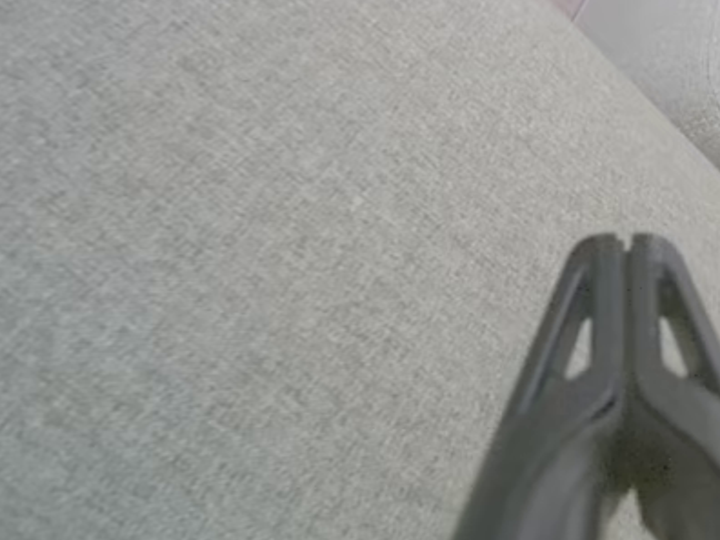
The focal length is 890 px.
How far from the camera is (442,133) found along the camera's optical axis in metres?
0.255

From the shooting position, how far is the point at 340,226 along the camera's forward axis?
212mm

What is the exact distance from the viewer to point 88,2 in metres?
0.206

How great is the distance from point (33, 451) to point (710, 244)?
25.0 cm

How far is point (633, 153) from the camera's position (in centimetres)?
33.1

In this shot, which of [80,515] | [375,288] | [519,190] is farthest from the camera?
[519,190]

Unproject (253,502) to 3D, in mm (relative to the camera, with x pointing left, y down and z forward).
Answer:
(17, 40, 167)

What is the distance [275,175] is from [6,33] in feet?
0.188

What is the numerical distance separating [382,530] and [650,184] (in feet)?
0.639

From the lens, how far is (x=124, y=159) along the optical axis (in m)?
0.189

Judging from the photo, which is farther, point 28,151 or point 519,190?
point 519,190

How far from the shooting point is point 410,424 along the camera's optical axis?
0.193 metres

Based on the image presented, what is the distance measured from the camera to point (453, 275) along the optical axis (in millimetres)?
223

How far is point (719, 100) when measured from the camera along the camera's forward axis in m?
0.575

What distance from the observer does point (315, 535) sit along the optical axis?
6.68 inches

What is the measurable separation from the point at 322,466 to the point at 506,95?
0.512 ft

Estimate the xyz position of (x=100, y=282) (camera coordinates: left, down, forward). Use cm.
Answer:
(4.3, 0.2, 17.4)

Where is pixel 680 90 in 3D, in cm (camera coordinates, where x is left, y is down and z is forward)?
(-22.2, -12.7, 59.2)

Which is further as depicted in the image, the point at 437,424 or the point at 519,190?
the point at 519,190

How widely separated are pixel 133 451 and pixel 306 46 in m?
0.120

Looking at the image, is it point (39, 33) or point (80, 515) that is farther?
point (39, 33)

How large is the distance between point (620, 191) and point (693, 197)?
2.58 inches

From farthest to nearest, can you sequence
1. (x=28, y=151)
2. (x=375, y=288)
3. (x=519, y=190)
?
(x=519, y=190) > (x=375, y=288) > (x=28, y=151)
